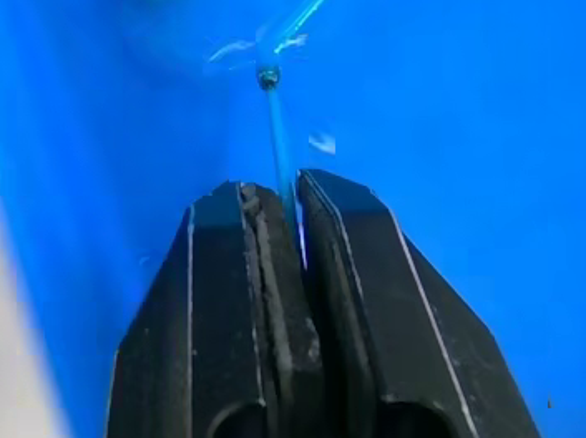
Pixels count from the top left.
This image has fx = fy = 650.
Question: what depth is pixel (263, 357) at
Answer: Maybe 0.061 metres.

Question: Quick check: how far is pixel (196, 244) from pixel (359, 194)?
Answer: Estimated: 0.021 metres.

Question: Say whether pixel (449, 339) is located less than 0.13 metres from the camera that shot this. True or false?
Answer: true

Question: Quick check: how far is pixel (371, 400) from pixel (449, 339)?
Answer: Close to 0.010 metres.

